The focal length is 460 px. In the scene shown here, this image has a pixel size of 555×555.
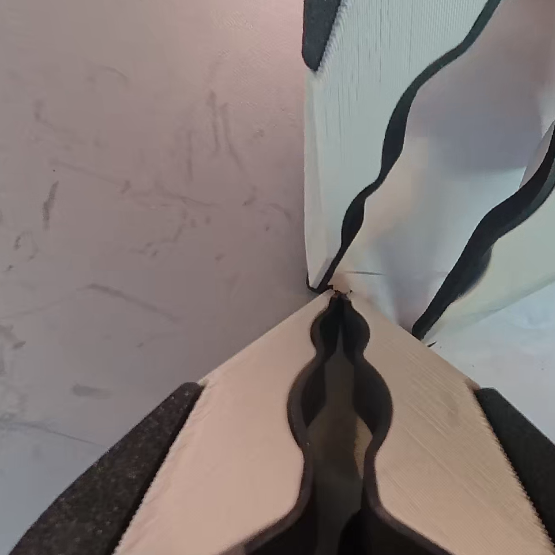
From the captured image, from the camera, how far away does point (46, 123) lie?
0.545 feet

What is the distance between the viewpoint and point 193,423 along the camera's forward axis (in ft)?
0.289

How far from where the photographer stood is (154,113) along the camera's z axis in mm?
170

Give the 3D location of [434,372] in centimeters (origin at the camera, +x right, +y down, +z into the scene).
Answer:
(3.5, 2.1, 9.5)

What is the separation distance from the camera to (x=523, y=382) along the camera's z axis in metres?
0.147

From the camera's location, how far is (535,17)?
194 millimetres

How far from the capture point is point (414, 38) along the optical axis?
9.5 centimetres

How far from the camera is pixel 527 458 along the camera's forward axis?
7.1 cm

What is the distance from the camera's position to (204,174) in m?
0.164

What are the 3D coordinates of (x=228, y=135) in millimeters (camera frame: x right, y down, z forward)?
(-14, -45, 169)

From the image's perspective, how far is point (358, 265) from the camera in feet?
0.517
